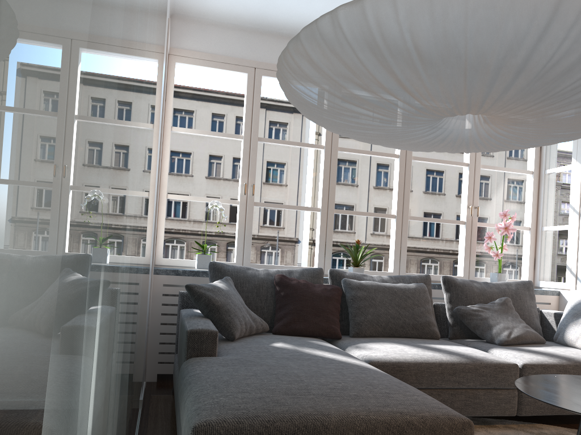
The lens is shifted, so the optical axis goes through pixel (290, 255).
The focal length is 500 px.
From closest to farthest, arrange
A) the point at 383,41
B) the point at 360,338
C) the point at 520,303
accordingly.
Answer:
the point at 383,41 → the point at 360,338 → the point at 520,303

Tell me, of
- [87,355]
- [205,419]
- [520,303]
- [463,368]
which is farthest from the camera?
[520,303]

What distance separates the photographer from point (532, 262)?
4710 mm

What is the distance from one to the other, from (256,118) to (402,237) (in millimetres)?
1608

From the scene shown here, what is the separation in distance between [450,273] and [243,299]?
166ft

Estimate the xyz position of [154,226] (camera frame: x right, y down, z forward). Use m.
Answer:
(-0.92, -0.19, 3.40)

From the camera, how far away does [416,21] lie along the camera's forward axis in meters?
1.32

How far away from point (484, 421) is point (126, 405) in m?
2.39

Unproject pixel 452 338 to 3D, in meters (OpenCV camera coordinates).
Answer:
(1.19, 0.62, 3.69)

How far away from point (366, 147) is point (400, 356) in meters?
53.3

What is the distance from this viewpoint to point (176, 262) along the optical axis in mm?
3916

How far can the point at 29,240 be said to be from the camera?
296 mm

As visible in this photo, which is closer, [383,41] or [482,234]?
[383,41]

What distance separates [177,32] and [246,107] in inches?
30.5

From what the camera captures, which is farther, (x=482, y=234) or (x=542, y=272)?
(x=482, y=234)

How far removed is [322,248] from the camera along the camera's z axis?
4.21 m

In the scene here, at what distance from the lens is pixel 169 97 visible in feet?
12.8

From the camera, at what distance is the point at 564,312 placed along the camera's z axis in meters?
3.66

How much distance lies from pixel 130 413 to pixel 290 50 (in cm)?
133

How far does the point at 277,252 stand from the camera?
58.2 metres

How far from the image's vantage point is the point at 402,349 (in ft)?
9.70

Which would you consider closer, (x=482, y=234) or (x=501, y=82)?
(x=501, y=82)

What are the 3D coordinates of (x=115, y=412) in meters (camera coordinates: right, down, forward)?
(-0.36, 0.33, 1.04)
